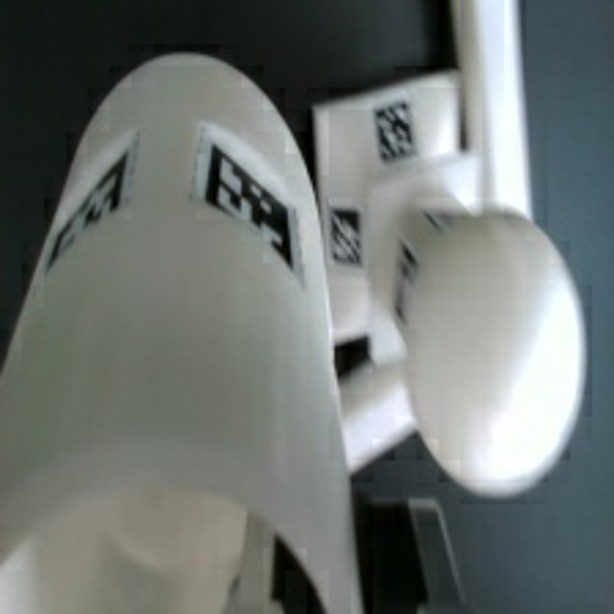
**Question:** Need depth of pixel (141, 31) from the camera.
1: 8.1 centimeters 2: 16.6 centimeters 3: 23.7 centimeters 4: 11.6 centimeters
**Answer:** 3

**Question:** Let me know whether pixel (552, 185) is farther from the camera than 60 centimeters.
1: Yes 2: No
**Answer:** 2

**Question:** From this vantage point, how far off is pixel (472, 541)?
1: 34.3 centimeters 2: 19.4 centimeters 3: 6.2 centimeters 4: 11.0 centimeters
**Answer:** 1

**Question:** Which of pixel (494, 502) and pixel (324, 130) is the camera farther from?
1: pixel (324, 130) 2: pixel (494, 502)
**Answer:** 2

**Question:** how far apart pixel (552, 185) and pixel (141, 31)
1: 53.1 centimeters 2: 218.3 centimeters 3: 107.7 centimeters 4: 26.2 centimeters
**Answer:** 4

